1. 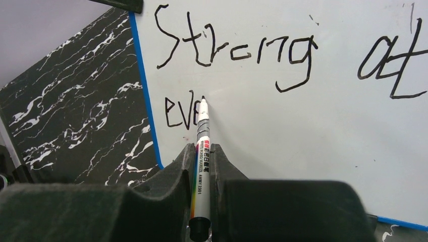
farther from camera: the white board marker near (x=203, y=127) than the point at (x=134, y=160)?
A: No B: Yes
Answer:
A
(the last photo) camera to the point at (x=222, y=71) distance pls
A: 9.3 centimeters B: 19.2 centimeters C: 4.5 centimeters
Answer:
B
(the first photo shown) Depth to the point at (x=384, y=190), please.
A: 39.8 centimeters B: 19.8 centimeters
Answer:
B
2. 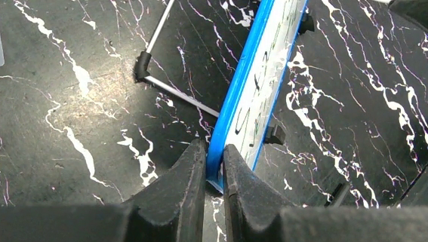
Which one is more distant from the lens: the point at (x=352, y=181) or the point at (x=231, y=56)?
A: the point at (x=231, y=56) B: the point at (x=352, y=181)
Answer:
B
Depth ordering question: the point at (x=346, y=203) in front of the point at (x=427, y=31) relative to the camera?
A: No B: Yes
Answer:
A
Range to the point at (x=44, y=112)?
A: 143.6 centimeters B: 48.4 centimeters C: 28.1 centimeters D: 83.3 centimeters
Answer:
C
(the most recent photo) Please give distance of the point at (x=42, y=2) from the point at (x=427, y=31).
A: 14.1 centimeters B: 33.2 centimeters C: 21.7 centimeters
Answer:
B
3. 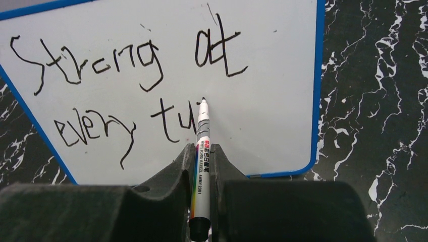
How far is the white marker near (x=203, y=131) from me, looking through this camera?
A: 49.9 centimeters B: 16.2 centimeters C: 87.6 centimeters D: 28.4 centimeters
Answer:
B
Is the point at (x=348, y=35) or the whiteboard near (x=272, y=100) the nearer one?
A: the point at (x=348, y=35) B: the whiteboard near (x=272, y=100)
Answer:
B
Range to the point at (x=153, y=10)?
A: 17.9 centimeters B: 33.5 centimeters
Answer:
A
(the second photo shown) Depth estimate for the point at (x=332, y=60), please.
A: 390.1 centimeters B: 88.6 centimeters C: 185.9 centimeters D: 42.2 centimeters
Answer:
D
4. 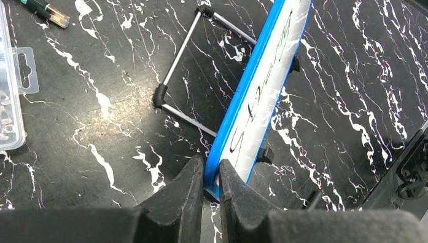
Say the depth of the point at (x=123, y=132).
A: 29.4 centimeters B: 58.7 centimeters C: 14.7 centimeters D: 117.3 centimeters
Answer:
A
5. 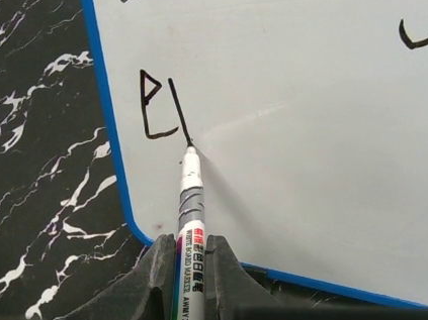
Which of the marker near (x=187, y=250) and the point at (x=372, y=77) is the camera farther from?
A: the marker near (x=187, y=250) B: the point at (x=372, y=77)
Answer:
B
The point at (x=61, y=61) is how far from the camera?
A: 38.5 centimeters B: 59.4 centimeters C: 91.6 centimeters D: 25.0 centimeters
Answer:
A
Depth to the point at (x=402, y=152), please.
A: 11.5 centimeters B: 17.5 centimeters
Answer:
B
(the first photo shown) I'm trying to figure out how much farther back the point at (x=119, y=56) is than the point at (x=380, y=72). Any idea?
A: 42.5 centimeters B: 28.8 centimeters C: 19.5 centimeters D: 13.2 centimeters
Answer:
B
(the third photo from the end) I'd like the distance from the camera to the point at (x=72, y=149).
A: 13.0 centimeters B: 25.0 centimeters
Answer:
B
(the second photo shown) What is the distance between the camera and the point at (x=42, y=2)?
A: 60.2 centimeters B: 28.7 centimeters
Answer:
B
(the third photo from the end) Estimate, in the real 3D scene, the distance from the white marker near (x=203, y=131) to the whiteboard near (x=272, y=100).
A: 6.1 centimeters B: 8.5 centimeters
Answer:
B
